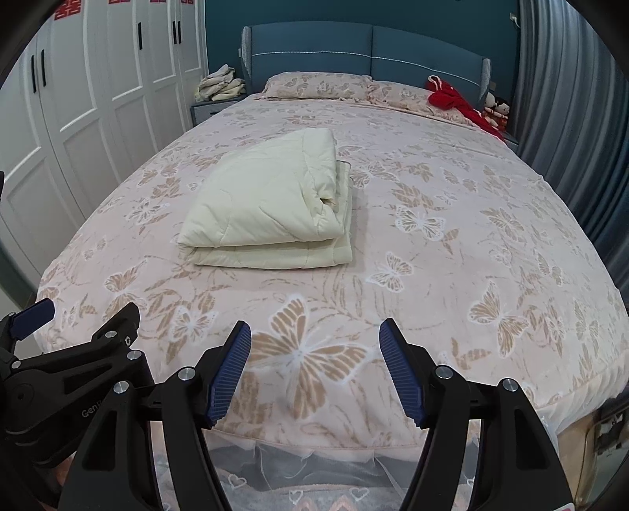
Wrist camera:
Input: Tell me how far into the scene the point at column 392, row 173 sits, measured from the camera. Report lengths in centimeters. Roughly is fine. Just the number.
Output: 58
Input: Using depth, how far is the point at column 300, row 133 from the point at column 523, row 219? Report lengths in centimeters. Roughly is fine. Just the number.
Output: 63
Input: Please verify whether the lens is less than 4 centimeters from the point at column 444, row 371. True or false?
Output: False.
